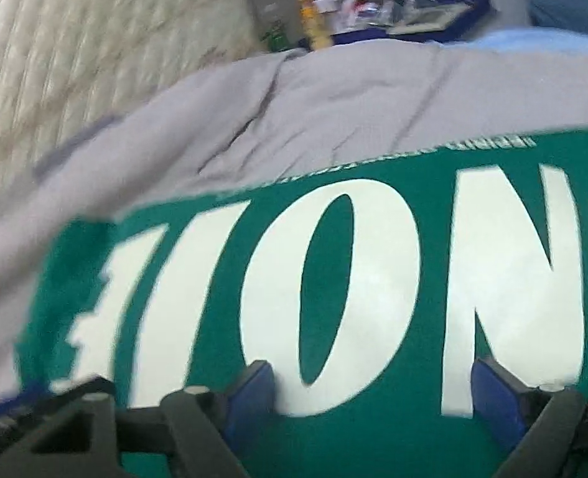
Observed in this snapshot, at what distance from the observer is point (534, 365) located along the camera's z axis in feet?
0.40

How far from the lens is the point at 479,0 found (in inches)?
42.03

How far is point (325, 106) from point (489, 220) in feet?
1.41

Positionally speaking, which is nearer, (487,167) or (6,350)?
(487,167)

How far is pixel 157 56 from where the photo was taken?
97.7 centimetres

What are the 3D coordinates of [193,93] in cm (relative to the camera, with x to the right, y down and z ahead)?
(-14.7, -20.5, 63.2)

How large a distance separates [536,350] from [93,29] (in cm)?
102.5

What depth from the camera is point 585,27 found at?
3.530ft

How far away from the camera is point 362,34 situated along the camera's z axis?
109.8 cm

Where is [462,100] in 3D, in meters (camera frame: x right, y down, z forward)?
(0.170, -0.147, 0.447)

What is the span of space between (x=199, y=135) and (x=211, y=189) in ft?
0.31

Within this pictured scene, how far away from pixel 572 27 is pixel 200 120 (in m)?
1.19

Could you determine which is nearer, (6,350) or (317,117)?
(6,350)

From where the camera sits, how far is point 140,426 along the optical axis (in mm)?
83

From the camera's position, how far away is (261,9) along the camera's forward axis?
118.5 centimetres

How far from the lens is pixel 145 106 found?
652 millimetres

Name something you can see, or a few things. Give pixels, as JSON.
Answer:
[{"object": "sweatshirt", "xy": [490, 224]}]

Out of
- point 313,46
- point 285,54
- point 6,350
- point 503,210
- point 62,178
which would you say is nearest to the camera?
point 503,210
